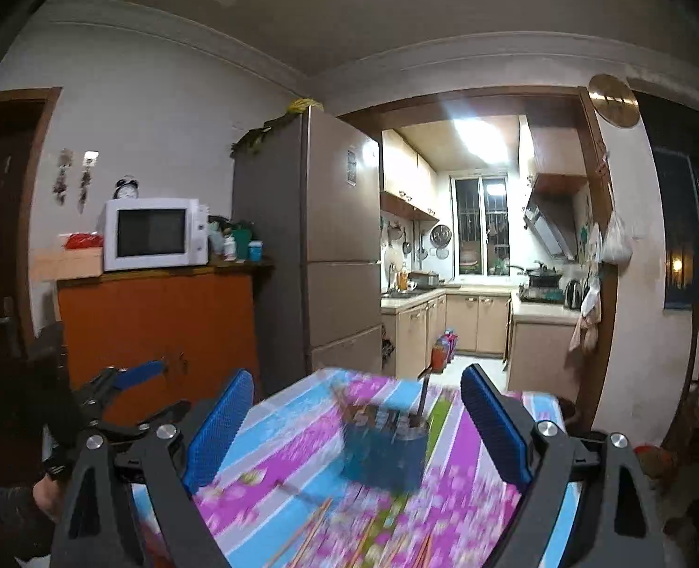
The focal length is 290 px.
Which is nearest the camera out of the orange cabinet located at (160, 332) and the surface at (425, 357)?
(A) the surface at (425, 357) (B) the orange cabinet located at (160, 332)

B

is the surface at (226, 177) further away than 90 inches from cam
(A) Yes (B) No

B

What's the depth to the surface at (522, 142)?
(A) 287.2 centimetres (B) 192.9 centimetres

B

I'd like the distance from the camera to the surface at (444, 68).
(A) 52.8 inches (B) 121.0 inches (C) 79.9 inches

A

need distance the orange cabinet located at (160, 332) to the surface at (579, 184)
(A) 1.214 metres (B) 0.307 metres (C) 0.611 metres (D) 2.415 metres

D

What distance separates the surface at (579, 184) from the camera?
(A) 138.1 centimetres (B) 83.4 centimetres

A

